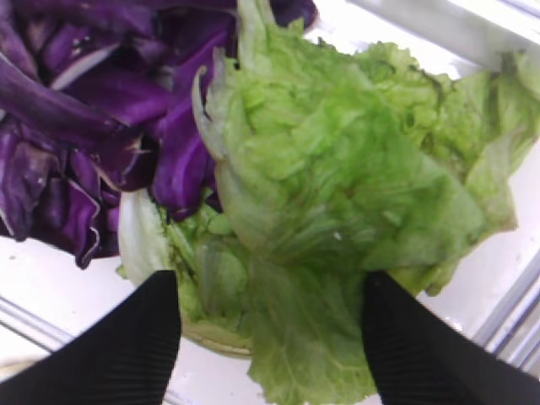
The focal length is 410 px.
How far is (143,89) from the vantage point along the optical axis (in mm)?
134

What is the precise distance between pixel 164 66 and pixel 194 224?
0.055 meters

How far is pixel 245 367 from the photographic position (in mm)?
173

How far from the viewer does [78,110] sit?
0.135m

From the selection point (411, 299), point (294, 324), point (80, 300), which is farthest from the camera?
point (80, 300)

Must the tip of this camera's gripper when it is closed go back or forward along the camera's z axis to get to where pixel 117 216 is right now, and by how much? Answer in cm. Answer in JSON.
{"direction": "forward", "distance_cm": 3.2}

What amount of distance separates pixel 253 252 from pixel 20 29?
0.100 metres

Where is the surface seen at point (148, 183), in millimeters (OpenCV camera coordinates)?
(-42, -2, 138)

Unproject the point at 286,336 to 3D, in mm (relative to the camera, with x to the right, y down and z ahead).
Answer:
(4, 45, 126)

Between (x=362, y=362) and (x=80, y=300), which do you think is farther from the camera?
(x=80, y=300)

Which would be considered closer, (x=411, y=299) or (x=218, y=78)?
(x=411, y=299)

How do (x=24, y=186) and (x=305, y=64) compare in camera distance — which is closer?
(x=305, y=64)

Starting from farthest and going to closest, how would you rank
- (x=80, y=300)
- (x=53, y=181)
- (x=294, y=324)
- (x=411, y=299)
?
(x=80, y=300) → (x=53, y=181) → (x=294, y=324) → (x=411, y=299)

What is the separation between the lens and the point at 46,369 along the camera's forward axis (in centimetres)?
7.1

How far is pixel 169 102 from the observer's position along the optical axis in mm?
137

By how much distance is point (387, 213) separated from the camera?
4.38 inches

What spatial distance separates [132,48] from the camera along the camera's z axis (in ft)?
0.374

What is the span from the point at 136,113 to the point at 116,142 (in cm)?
1.1

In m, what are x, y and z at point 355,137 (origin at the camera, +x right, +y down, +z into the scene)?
(0.021, -0.013, 0.106)

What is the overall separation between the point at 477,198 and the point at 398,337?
0.044m

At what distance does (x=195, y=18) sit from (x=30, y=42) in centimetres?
5.3

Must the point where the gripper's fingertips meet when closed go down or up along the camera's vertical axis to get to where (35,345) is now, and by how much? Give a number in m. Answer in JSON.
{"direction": "down", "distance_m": 0.038}

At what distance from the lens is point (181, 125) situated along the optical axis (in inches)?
5.45

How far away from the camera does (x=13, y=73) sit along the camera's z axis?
132 mm

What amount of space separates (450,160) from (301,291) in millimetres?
57

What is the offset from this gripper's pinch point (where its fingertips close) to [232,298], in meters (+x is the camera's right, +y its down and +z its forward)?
(-0.013, 0.004, 0.021)

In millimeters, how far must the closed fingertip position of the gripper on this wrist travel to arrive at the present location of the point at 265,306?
10
